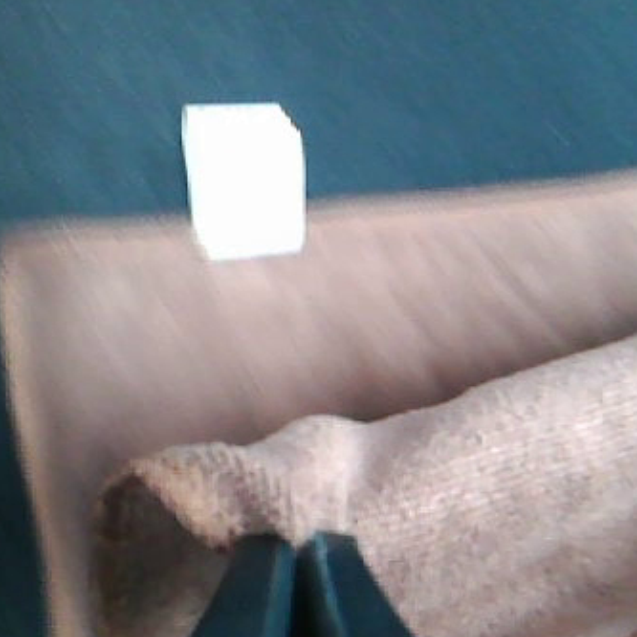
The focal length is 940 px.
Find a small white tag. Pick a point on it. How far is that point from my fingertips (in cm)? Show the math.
Where the fingertips would meet: at (292, 604), depth ≈ 12.1 cm
Small white tag: at (243, 176), depth ≈ 25.9 cm
Forward = object depth - fingertip depth = 25.9 - 12.1 = 13.8 cm
Right of the fingertips ≈ -1.3 cm
Down from the fingertips ≈ -8.1 cm
Straight-line distance = sqrt(forward^2 + right^2 + down^2) = sqrt(13.8^2 + (-1.3)^2 + (-8.1)^2) = 16.1 cm
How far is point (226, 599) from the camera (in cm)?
9.8
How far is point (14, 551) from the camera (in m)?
0.209
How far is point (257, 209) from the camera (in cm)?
25.8
